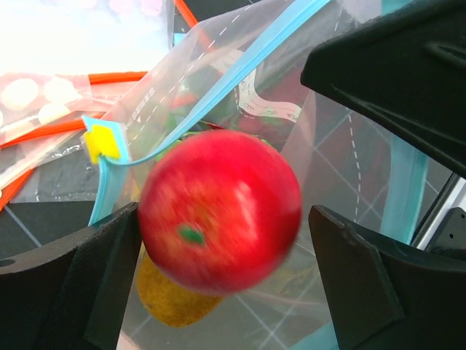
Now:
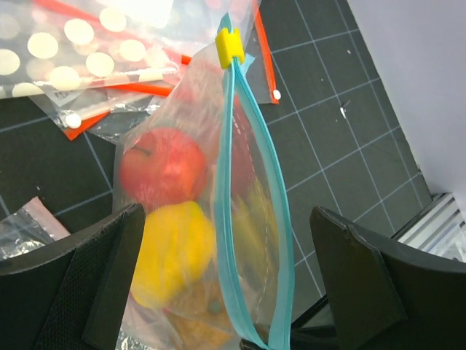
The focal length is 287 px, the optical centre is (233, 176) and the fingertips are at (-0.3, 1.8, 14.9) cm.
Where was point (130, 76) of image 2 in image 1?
[32, 121]
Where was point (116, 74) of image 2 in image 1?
[15, 125]
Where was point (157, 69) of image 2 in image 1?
[59, 104]
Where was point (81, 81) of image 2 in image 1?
out of view
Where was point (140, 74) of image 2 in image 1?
[39, 116]
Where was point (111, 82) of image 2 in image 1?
[13, 134]
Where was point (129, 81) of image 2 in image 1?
[34, 127]
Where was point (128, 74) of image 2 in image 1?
[28, 120]
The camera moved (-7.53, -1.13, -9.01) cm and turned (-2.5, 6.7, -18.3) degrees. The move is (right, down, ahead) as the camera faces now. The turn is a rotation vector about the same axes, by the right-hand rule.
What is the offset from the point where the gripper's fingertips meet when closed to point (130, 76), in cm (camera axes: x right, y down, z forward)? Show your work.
Same point in image 1: (32, 121)
Lens distortion: small
With the camera's turn undone = (32, 121) rotated by (2.5, -6.7, 18.3) degrees = (8, 30)
Parallax in x = 8 − 130 = -122 px
Pixels from centre = 8 − 233 = -225 px
Depth = (focal length × move right − pixels from centre × move ahead) / parallax = (287 × (-7.53) − (-225) × (-9.01)) / (-122) = (-2161.11 − 2027.25) / (-122) = -4188.36 / (-122) = 34.3 cm
Right of the camera ≈ -12.4 cm
Down from the camera ≈ -12.1 cm
Offset = (right, down, depth) − fingertips = (-12.4, -12.1, 34.3) − (-0.3, 1.8, 14.9) = (-12.1, -13.9, 19.4) cm
Between the fingers? no
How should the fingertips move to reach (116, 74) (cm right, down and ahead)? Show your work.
Same point in image 1: (15, 125)
Lens distortion: small
With the camera's turn undone = (15, 125) rotated by (2.5, -6.7, 18.3) degrees = (-13, 27)
Parallax in x = -13 − 116 = -129 px
Pixels from centre = -13 − 233 = -246 px
Depth = (focal length × move right − pixels from centre × move ahead) / parallax = (287 × (-7.53) − (-246) × (-9.01)) / (-129) = (-2161.11 − 2216.46) / (-129) = -4377.57 / (-129) = 33.9 cm
Right of the camera ≈ -14.1 cm
Down from the camera ≈ -12.2 cm
Offset = (right, down, depth) − fingertips = (-14.1, -12.2, 33.9) − (-0.3, 1.8, 14.9) = (-13.8, -14.0, 19.0) cm
Between the fingers? no
